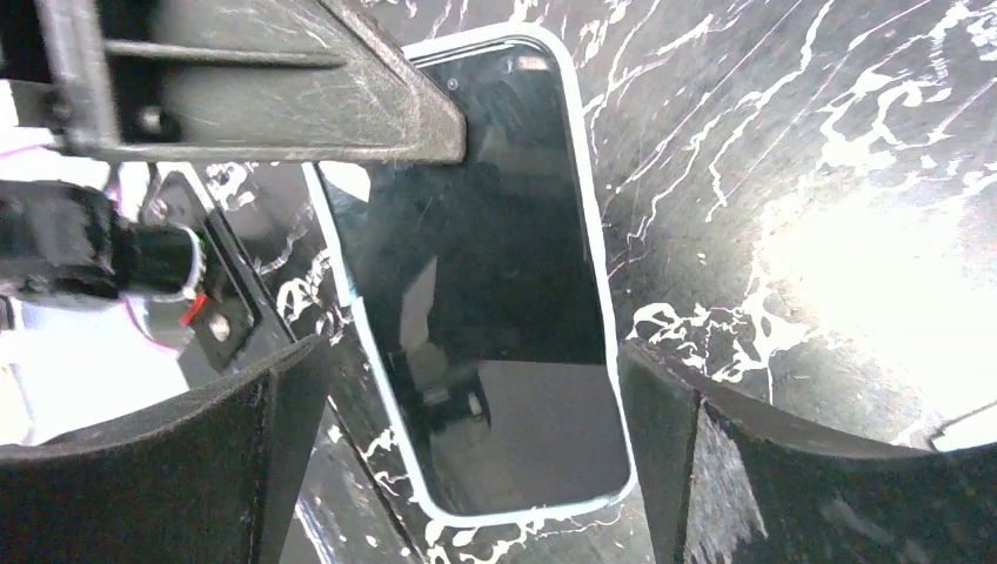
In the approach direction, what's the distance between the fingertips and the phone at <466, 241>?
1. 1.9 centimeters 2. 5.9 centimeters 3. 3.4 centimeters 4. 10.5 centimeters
1
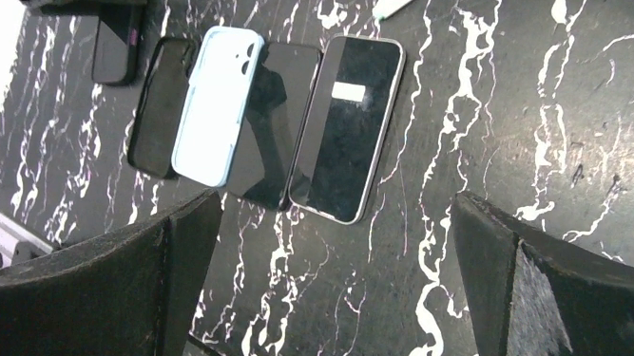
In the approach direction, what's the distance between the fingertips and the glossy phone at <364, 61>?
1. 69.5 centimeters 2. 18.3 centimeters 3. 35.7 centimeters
2
